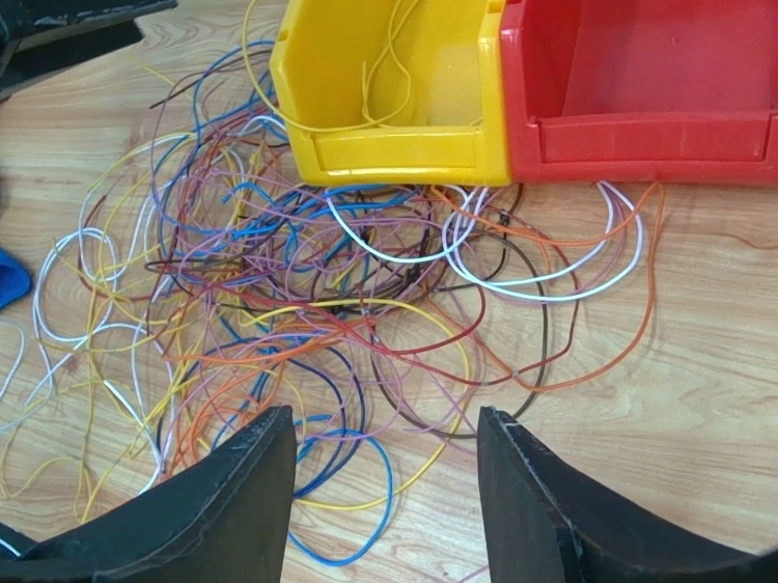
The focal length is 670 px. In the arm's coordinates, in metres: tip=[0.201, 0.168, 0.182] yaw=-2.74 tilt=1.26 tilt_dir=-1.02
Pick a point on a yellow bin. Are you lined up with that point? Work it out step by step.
Yellow bin: at (396, 112)
Spot straight below the gripper: (553, 503)
Offset right in the image ~ -0.068 m
Offset up in the image ~ 0.228 m
Image right, in the arm's axes = (cos(yaw), sin(yaw)) = (cos(-2.74), sin(-2.74)) = (-0.920, -0.391)
Image up, in the arm's axes = (-sin(yaw), cos(yaw)) = (0.391, -0.920)
Move = offset right * image right + offset up * image up = -0.068 * (-0.920, -0.391) + 0.228 * (0.391, -0.920) = (0.152, -0.183) m
Target = tip + move = (0.201, 0.168) + (0.152, -0.183) = (0.353, -0.015) m
Distance to move = sqrt(0.152**2 + (-0.183)**2) = 0.238 m
Lined up (within 0.02 m)? 0.238 >= 0.02, so no
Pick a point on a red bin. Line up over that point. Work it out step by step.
Red bin: at (664, 67)
Spot straight below the gripper: (553, 503)
Offset right in the image ~ 0.075 m
Offset up in the image ~ 0.207 m
Image right, in the arm's axes = (cos(yaw), sin(yaw)) = (cos(-2.74), sin(-2.74)) = (-0.920, -0.391)
Image up, in the arm's axes = (-sin(yaw), cos(yaw)) = (0.391, -0.920)
Move = offset right * image right + offset up * image up = 0.075 * (-0.920, -0.391) + 0.207 * (0.391, -0.920) = (0.012, -0.220) m
Target = tip + move = (0.201, 0.168) + (0.012, -0.220) = (0.213, -0.052) m
Distance to move = sqrt(0.012**2 + (-0.220)**2) = 0.220 m
Lined up already (within 0.02 m)? 0.220 >= 0.02, so no
